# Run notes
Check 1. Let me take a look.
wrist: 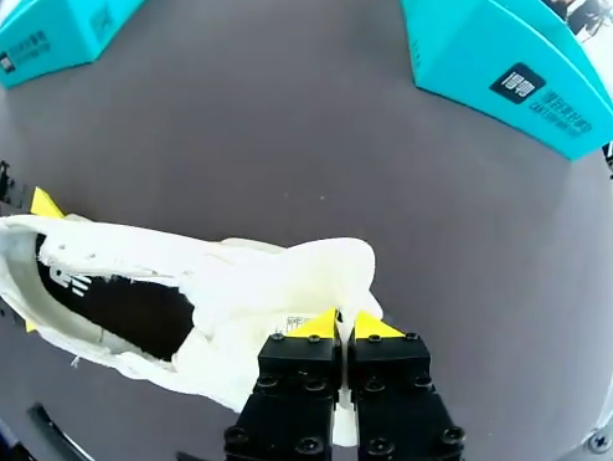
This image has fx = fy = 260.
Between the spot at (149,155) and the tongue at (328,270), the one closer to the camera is the tongue at (328,270).
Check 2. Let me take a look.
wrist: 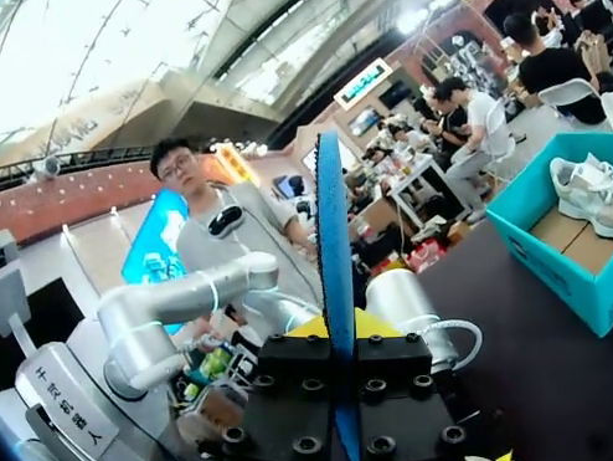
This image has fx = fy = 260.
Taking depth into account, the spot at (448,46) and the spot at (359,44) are 255.2 cm apart.
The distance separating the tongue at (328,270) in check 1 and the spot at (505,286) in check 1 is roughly 21.0 cm.
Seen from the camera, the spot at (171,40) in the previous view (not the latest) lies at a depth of 21.6 cm.
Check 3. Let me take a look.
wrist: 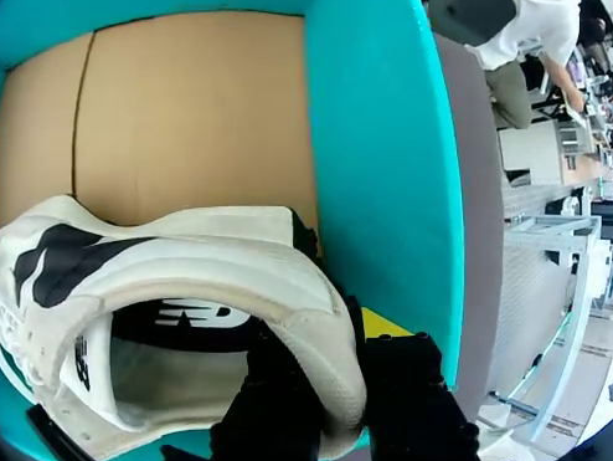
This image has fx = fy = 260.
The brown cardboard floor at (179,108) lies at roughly 17.0 cm from the camera.
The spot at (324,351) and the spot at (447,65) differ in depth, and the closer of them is the spot at (324,351).
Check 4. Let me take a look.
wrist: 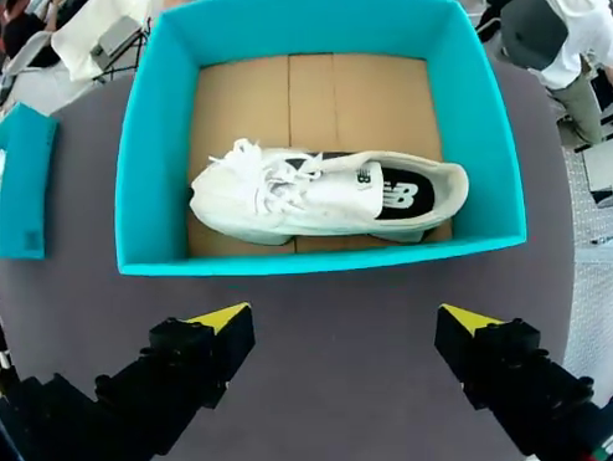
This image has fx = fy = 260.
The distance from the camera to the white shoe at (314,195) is 22.3 cm.
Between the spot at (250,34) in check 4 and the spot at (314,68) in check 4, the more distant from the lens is the spot at (314,68) in check 4.
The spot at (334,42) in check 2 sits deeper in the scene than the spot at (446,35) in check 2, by 132.8 cm.
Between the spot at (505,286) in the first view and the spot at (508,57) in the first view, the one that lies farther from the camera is the spot at (505,286) in the first view.
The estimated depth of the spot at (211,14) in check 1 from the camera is 22.9 cm.
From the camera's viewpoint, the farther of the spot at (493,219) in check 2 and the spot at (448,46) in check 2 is the spot at (448,46) in check 2.
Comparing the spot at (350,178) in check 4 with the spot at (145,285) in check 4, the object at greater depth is the spot at (145,285) in check 4.
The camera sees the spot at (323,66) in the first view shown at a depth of 22.9 cm.
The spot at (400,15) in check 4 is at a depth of 23.0 cm.
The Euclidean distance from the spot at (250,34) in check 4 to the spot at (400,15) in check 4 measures 19.7 cm.
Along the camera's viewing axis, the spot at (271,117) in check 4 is 32.3 cm out.
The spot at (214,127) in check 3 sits 18.2 cm from the camera.
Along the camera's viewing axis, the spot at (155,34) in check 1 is 21.6 cm out.
